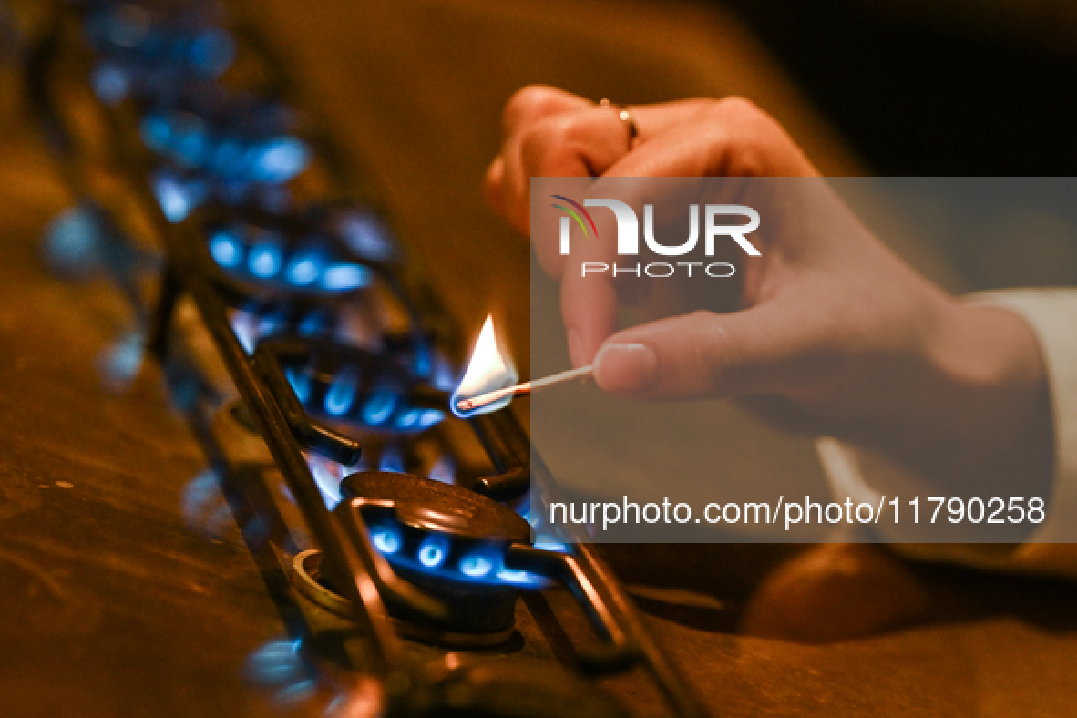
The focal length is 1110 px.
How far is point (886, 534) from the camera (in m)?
0.530
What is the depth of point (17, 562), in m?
0.356
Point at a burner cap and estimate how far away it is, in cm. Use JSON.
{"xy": [440, 507], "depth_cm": 37.8}
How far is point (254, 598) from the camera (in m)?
0.374
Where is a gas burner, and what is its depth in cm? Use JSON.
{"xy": [436, 556], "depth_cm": 36.5}
